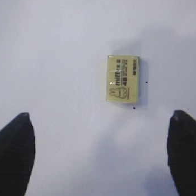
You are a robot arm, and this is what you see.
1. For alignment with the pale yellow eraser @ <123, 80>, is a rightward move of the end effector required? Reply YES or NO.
YES
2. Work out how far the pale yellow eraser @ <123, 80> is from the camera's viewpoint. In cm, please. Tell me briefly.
Close to 18.6 cm.
